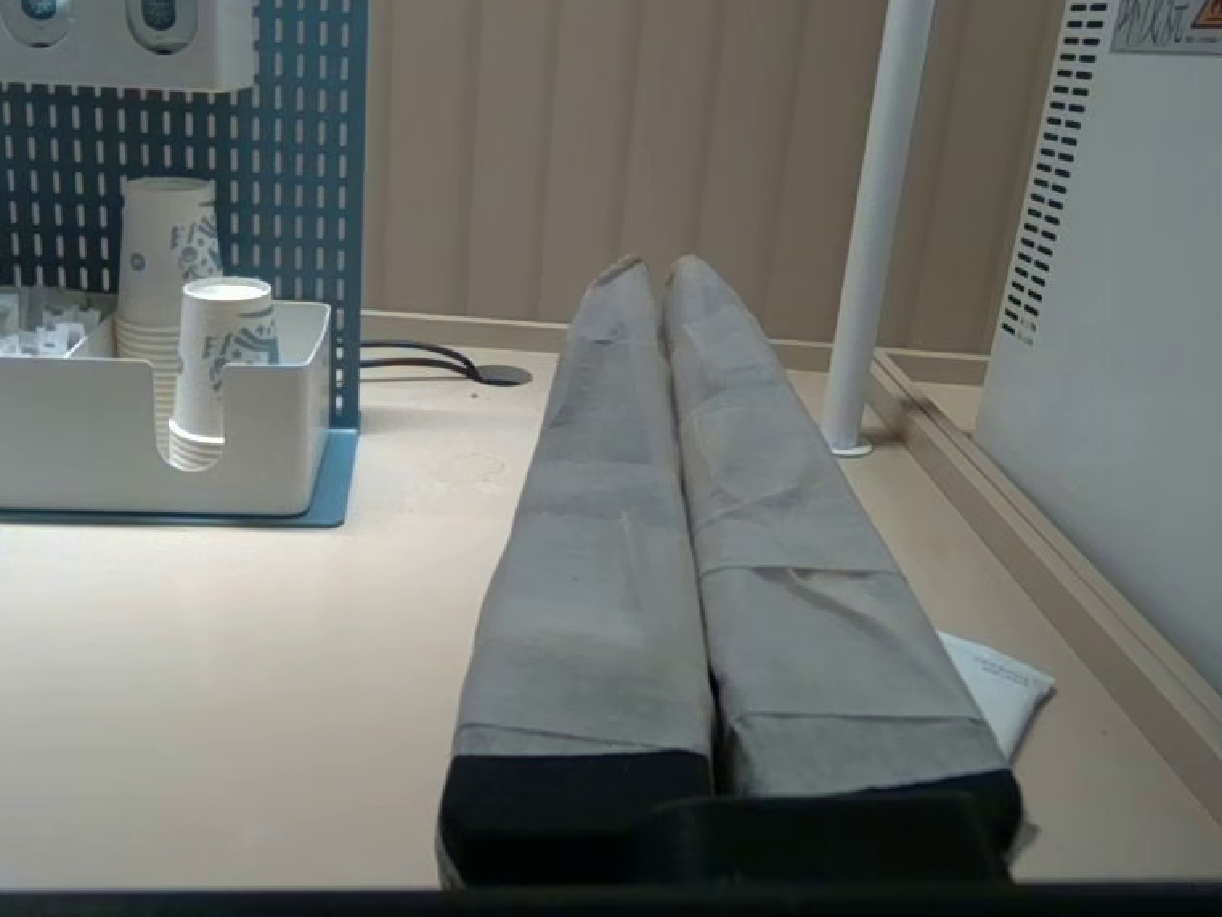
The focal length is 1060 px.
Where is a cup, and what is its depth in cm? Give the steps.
Pixel: (227, 304)
Edge pixels: (180, 354), (276, 361)
Span in the image = √((276 - 180)² + (361 - 354)²) = 96 px
True span ≈ 5.5 cm
Distance = focal length × true span / span in the image = 1060 × 5.5 / 96 = 60.7 cm
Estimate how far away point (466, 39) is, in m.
0.947
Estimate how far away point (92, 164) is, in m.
0.708
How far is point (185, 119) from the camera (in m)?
0.706
